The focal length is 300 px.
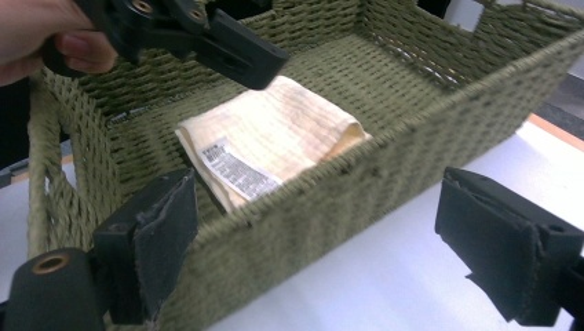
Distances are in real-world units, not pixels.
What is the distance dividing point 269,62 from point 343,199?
8.7 cm

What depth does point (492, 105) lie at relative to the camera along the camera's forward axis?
0.674ft

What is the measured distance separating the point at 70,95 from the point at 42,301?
0.884 feet

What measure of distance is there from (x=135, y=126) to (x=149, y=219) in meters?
0.308

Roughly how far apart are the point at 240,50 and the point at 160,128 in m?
0.228

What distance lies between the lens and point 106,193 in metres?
0.238

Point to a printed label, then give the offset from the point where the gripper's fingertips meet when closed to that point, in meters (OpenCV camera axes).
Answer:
(234, 171), offset (-0.057, -0.001, 0.144)

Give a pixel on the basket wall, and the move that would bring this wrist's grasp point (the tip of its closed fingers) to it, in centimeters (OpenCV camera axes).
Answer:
[331,200], offset (1.3, 1.3, 5.4)

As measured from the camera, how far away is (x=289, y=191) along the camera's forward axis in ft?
0.445

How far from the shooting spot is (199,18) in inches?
4.83

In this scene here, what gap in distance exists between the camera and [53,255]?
0.198 ft

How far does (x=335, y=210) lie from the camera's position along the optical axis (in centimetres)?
18.2

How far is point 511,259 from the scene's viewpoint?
0.068 metres

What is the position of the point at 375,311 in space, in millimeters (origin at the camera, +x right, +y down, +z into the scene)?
(60, 104, 212)

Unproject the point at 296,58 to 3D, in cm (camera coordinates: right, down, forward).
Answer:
(0.7, -14.4, 40.4)

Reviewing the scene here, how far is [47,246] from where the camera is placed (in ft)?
0.420

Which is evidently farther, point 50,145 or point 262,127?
point 262,127

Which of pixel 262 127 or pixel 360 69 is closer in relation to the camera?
pixel 262 127

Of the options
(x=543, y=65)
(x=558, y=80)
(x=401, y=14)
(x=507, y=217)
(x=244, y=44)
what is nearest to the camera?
(x=507, y=217)
